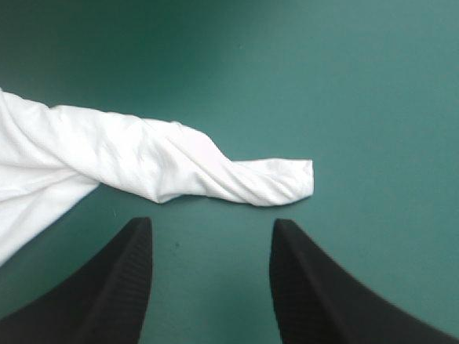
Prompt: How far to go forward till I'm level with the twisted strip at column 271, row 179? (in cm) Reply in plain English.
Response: Around 24.9 centimeters to go.

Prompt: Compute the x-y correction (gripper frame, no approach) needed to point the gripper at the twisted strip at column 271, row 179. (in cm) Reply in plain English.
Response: Move 6.2 centimeters to the right and 9.9 centimeters down.

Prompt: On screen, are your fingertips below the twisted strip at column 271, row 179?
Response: Yes.

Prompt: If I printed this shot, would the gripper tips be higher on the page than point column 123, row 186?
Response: No.

